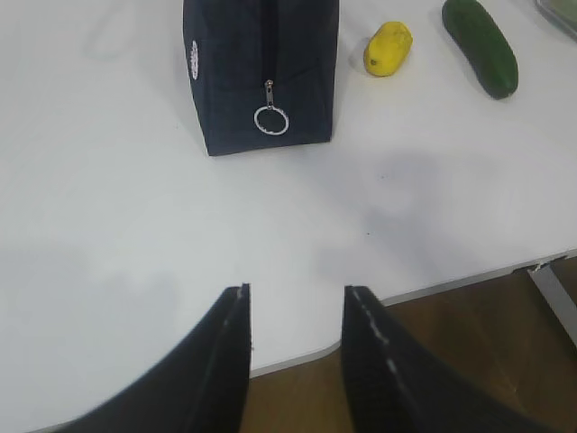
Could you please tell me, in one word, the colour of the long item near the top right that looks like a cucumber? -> Green
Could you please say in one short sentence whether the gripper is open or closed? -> The gripper is open.
Where along the depth axis is pixel 265,391, counting from the camera in cm? -> Approximately 32.3 cm.
Find the distance between the lunch bag at 260,62 and pixel 407,96. Use cm. -> The distance is about 20.0 cm.
Quick one: depth of the lunch bag at 260,62 in cm? -> I'd say 33.9 cm.
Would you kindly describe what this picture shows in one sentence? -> A dark fabric bag with a pull loop stands on a white table beside a yellow item and a long green one, with two dark gripper fingers reaching in from the bottom and a brown floor beyond the table's edge.
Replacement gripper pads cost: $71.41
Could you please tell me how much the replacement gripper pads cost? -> They cost $71.41.
